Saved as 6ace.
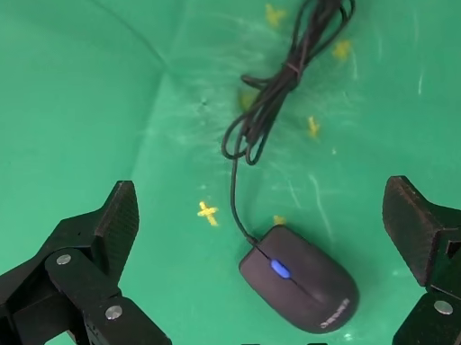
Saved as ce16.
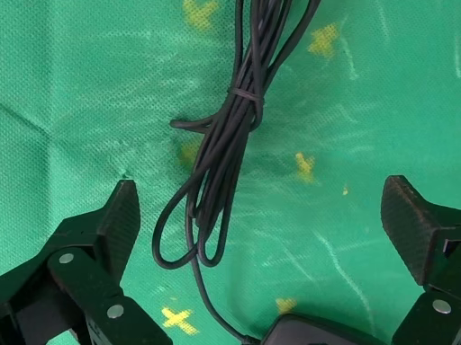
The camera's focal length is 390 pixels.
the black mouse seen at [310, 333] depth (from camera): 199 mm
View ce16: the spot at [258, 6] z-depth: 148 mm
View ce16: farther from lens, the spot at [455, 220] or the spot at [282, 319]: the spot at [282, 319]
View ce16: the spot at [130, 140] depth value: 162 mm
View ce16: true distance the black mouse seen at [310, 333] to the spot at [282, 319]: 16 mm
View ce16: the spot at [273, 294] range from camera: 199 mm
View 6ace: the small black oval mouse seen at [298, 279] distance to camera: 300 mm
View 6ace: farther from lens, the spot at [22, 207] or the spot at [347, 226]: the spot at [347, 226]
